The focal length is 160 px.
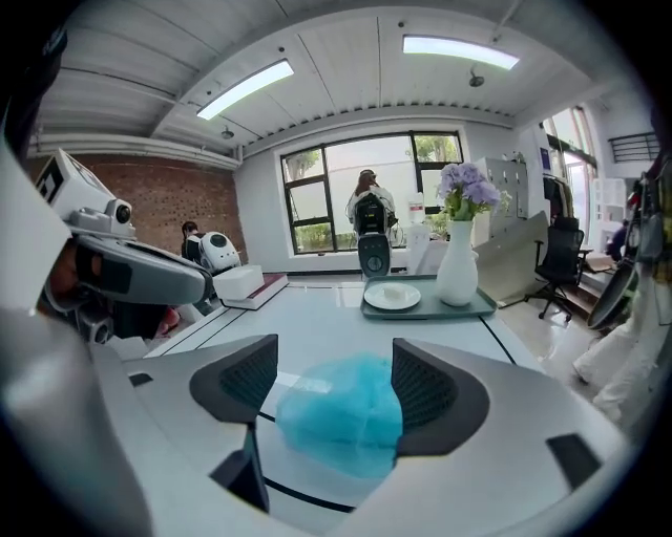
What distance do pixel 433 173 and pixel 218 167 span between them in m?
4.184

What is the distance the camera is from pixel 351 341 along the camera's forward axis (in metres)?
0.299

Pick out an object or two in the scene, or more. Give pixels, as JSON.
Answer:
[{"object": "trash", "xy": [341, 414]}]

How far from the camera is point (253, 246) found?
3.468 meters

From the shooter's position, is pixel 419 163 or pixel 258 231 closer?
pixel 419 163

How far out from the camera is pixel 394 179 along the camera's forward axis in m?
2.625

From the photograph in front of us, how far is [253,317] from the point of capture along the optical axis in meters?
0.417

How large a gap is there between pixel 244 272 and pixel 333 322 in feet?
1.067

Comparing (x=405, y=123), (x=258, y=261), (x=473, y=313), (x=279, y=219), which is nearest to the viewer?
(x=473, y=313)

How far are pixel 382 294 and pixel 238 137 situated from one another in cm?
364.7

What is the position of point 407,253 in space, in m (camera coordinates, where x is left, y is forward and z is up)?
(-1.189, 2.368, 0.171)

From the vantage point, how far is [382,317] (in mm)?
346

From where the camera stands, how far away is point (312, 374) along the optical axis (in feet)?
0.743

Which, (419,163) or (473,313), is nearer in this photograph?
(473,313)

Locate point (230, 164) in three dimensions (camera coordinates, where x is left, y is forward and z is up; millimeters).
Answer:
(2062, 2578, 2026)

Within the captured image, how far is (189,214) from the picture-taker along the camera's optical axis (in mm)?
2130

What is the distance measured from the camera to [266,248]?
11.168 ft

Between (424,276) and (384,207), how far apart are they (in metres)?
1.096
